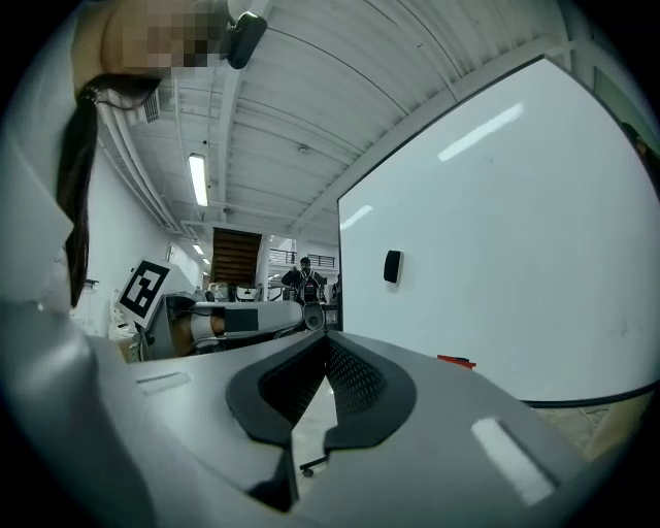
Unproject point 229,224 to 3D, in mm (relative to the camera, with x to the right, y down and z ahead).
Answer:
(-2074, -750, 2818)

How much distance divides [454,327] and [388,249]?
31.2 cm

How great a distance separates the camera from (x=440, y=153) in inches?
13.69

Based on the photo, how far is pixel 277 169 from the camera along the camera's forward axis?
183.2cm

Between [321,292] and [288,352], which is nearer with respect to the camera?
[288,352]

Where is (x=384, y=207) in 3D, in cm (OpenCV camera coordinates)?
(19.7, -19.7, 54.3)

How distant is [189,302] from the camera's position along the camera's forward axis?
0.351 ft

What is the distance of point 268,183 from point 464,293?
2.473 m

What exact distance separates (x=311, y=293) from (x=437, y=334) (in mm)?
2072

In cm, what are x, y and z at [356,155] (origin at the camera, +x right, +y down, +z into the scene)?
(30.8, -127.6, 165.5)

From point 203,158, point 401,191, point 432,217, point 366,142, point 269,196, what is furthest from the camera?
point 269,196

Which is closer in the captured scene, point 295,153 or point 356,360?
point 356,360

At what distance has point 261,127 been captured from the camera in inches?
47.73

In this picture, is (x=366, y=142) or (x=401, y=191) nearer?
(x=401, y=191)

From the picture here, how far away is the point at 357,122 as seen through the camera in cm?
122.8

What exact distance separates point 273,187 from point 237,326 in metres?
2.497

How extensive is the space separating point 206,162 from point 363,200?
209.3cm

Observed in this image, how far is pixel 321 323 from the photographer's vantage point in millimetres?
2369

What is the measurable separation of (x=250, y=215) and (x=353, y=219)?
9.119 ft

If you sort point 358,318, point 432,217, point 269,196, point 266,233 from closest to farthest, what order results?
1. point 432,217
2. point 358,318
3. point 269,196
4. point 266,233

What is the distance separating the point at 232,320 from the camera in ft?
0.377

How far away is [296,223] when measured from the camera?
3.391 meters

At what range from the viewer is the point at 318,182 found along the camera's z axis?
2133mm
